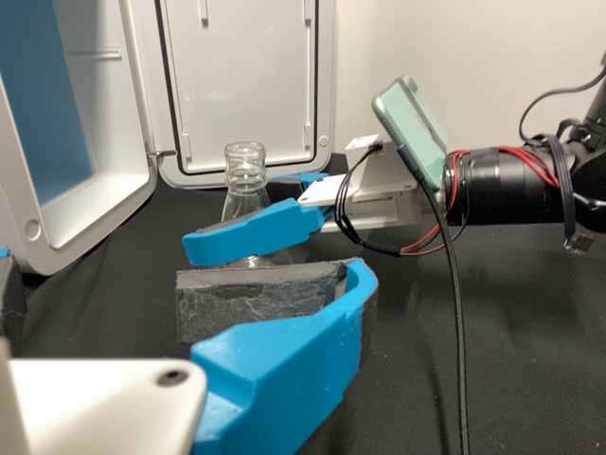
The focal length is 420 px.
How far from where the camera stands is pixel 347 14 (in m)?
0.69

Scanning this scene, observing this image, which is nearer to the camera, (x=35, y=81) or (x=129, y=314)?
(x=129, y=314)

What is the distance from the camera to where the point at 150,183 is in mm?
603

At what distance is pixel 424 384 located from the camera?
30.0 centimetres

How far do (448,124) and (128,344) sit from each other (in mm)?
603

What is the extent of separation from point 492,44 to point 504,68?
0.134 feet

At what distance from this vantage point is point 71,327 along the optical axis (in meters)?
0.35

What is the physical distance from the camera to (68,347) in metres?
0.33

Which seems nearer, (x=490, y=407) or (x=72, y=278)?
(x=490, y=407)

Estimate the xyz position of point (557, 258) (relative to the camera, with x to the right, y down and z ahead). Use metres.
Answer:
(0.273, 0.032, 0.457)

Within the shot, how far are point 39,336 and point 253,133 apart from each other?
399 millimetres

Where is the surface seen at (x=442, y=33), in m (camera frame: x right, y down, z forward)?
(0.220, -0.302, 0.666)

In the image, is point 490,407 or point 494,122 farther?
point 494,122

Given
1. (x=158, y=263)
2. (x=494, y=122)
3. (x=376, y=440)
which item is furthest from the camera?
(x=494, y=122)

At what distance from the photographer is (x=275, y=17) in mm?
582

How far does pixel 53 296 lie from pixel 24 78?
25.4 cm

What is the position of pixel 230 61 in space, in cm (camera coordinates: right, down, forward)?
(-9.6, -22.9, 58.6)

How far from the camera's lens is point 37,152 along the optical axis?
500mm

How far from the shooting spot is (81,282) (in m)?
0.41

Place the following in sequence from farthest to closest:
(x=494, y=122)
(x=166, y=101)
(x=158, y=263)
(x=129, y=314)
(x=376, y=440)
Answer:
(x=494, y=122) > (x=166, y=101) > (x=158, y=263) > (x=129, y=314) > (x=376, y=440)

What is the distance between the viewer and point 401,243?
48.8 cm

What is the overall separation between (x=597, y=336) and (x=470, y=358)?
4.48 inches

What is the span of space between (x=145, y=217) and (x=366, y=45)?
1.478ft
